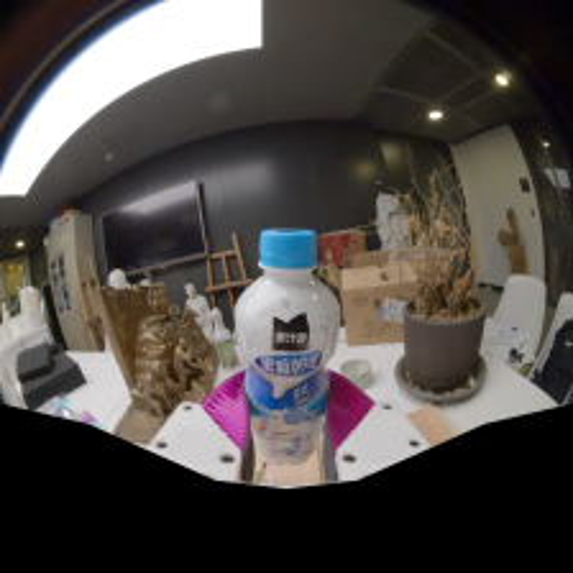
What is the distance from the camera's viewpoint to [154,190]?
86.36 inches

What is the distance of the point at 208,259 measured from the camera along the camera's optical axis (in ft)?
7.65

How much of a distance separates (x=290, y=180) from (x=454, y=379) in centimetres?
242.7

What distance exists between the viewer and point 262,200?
232.7cm

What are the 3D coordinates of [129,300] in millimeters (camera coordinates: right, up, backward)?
(-504, -49, -576)

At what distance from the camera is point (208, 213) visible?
229.7 centimetres

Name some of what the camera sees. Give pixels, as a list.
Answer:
- bottle [287, 354]

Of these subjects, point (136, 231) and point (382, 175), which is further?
point (382, 175)

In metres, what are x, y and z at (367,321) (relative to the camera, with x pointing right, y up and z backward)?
(0.279, -0.126, -0.748)

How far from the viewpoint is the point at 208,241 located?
7.667ft

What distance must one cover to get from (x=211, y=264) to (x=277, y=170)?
4.277ft

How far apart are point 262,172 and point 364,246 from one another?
138.6cm

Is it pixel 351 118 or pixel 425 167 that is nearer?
pixel 351 118

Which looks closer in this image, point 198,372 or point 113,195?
point 198,372

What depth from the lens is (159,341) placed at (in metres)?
0.55

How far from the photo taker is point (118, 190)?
2129 mm

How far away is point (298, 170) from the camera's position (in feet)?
7.58

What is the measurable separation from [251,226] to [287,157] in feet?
3.04
